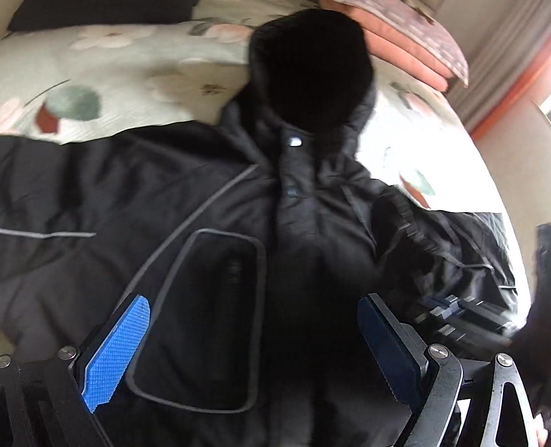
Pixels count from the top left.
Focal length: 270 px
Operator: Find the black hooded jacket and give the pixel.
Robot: (217, 206)
